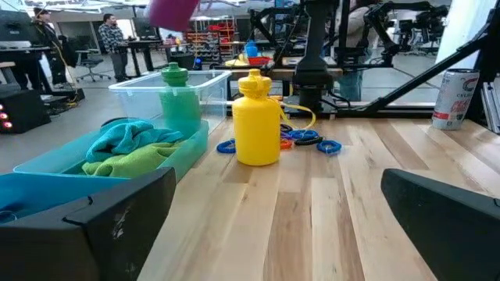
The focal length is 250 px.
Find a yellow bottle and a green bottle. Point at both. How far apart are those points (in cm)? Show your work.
Yellow bottle: at (255, 109), depth ≈ 44.6 cm
Green bottle: at (180, 98), depth ≈ 56.9 cm
Gap in the image plane ≈ 17.3 cm
Depth gap = 56.9 - 44.6 = 12.3 cm
Straight-line distance = √(gap in the image plane² + depth gap²) = √(17.3² + 12.3²) = 21.2 cm
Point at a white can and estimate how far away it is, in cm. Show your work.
Location: (461, 79)
Opposite edges: (445, 129), (463, 69)
Size in pixels = √((463 - 445)² + (129 - 69)²) = 63 px
Real size ≈ 14.9 cm
Distance from the camera = focal length · real size / size in pixels = 250 · 14.9 / 63 = 59.1 cm
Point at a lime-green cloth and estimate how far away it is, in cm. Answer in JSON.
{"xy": [130, 165], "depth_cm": 40.0}
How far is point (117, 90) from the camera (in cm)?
58.8
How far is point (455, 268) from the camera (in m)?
0.068
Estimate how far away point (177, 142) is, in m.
0.526
